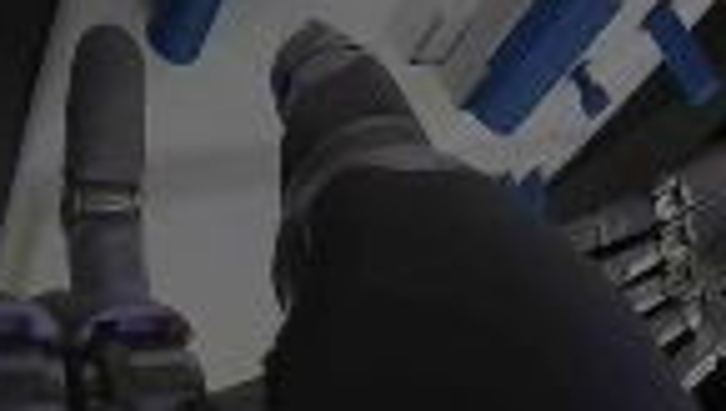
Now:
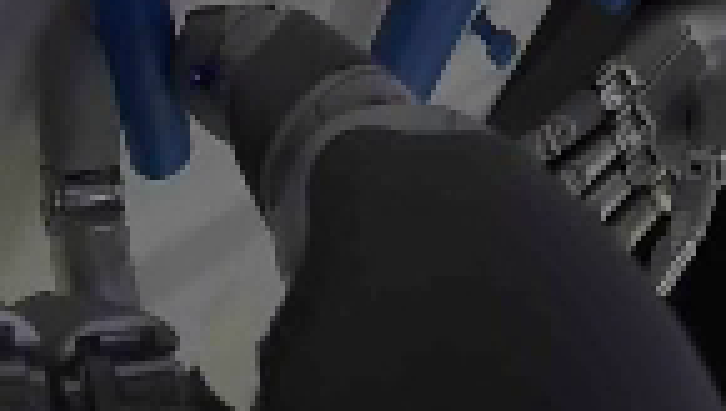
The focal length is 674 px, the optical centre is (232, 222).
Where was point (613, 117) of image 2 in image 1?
[662, 227]
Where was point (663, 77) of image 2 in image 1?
[713, 205]
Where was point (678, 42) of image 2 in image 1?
out of view
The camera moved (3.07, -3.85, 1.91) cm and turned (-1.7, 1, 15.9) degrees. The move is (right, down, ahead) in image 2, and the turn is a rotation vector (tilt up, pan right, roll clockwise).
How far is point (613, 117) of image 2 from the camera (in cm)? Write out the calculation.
Match in image 1: (662, 227)
Lens distortion: too large to triangulate
Depth ≈ 37.4 cm
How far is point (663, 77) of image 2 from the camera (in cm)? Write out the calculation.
Match in image 1: (713, 205)
Lens distortion: too large to triangulate
Depth ≈ 36.9 cm
